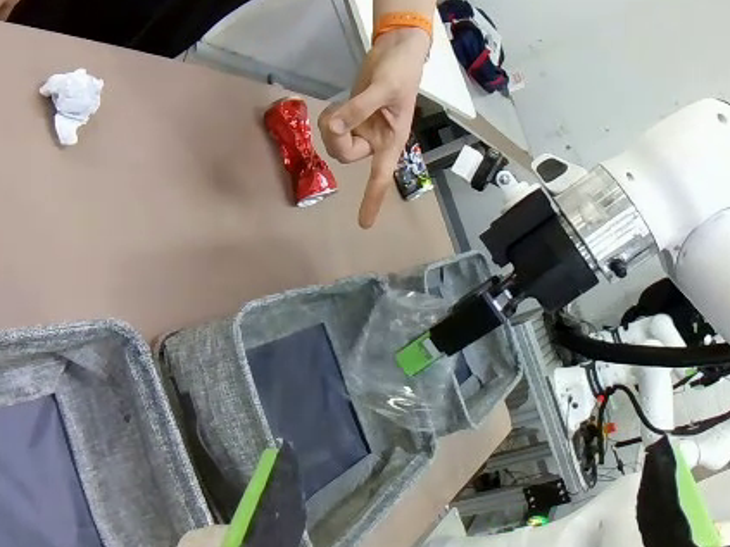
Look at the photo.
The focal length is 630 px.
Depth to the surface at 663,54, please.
304cm.
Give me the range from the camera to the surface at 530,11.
286cm.
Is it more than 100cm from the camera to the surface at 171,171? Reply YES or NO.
NO.
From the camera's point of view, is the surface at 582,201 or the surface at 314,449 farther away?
The surface at 314,449.
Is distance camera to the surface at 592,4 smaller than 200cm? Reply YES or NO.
NO.
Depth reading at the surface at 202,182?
61cm.
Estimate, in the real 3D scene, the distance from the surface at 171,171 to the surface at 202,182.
4cm.
